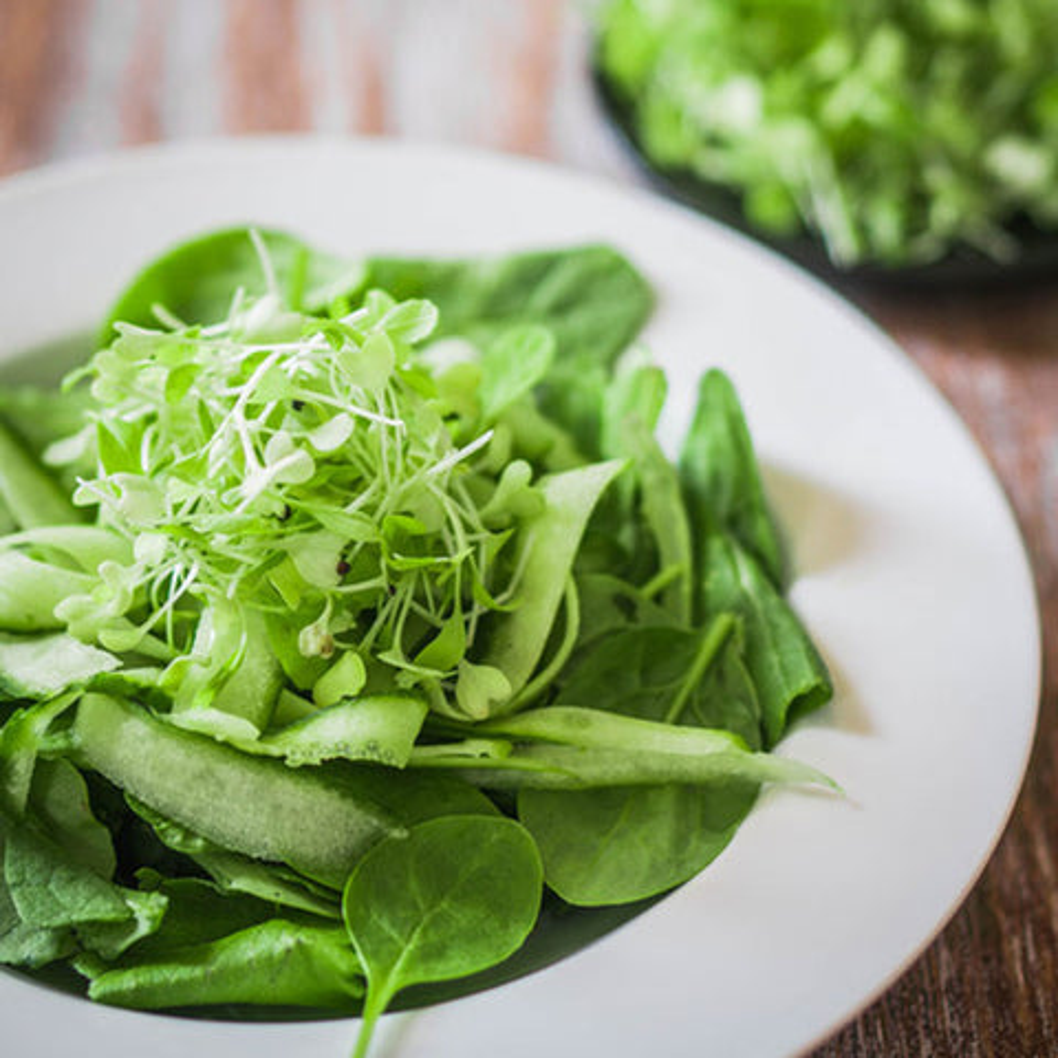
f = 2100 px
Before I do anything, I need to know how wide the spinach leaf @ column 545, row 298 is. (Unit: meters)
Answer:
~0.034 meters
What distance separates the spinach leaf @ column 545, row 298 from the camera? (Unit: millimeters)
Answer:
~461 millimeters
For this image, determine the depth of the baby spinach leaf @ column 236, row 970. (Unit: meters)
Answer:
~0.344 meters
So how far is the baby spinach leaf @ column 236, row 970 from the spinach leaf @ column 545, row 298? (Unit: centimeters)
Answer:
~17.7 centimeters
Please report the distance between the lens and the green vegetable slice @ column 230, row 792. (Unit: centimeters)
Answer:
~35.5 centimeters
